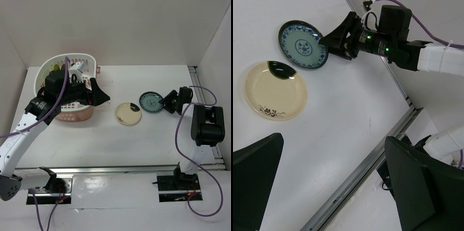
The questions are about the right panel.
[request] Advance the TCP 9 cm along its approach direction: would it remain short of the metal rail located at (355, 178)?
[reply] Yep.
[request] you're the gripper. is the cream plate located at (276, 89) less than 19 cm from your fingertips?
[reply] Nope.
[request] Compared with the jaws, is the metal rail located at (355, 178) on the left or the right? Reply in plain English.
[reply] For alignment with the metal rail located at (355, 178), the direction of travel is right.
